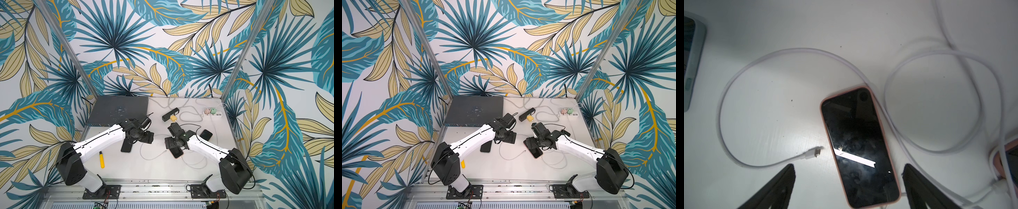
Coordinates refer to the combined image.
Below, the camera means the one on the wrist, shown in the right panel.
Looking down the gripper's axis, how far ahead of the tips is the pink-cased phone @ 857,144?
Approximately 56 millimetres.
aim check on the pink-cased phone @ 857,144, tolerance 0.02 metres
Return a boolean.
false
